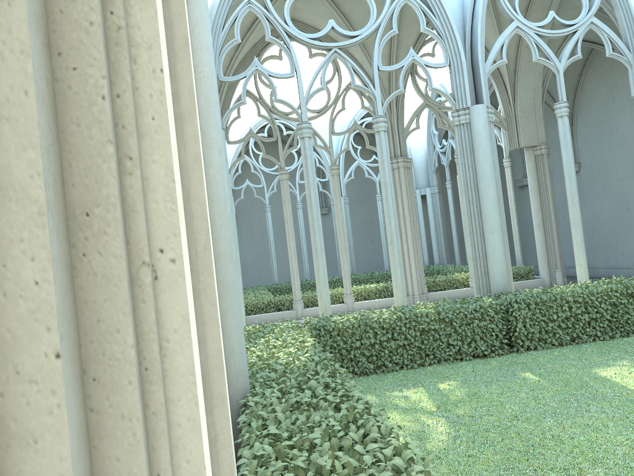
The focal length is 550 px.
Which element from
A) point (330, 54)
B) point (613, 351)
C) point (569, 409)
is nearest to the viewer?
point (569, 409)

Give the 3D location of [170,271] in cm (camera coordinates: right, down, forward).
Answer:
(-12, 3, 43)

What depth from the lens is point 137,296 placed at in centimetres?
42

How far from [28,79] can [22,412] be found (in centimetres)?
21

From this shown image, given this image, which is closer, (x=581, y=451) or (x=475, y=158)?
(x=581, y=451)

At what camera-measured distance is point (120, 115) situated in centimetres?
42

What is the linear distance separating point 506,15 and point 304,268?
14001 mm

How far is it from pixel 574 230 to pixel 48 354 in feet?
34.1

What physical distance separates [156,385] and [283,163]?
13.4 metres

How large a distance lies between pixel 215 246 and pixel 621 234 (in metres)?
17.3

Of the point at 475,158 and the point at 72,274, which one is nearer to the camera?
the point at 72,274

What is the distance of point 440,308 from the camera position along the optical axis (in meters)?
8.09

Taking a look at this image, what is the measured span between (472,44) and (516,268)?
7.38 metres

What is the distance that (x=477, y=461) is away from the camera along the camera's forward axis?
14.6 ft

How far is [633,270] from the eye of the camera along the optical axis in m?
17.3

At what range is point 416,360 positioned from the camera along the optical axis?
818 cm

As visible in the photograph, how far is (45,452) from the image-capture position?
1.14 ft

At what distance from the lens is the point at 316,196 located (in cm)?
902

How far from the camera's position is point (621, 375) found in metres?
6.41

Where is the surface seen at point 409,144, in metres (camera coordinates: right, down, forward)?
(3.93, -3.96, 23.33)

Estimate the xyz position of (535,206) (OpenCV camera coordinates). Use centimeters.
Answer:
(575, -82, 1441)

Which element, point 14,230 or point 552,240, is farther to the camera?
point 552,240

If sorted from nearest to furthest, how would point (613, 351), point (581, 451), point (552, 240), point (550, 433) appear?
1. point (581, 451)
2. point (550, 433)
3. point (613, 351)
4. point (552, 240)
